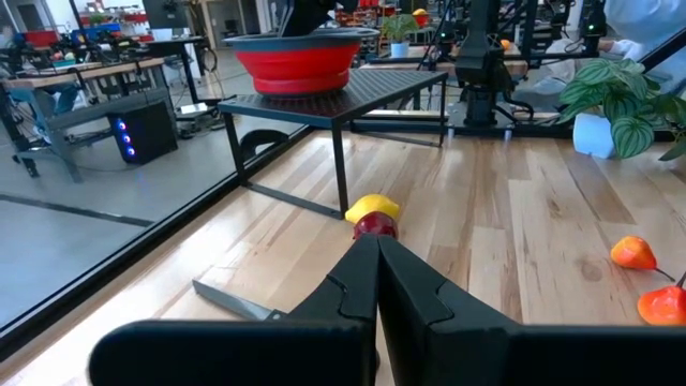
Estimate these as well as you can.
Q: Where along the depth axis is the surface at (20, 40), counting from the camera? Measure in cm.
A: Approximately 264.5 cm.
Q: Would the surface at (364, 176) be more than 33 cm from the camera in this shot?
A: yes
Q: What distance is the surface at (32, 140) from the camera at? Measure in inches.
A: Estimated at 132.2 in.
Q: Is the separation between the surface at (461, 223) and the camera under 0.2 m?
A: no
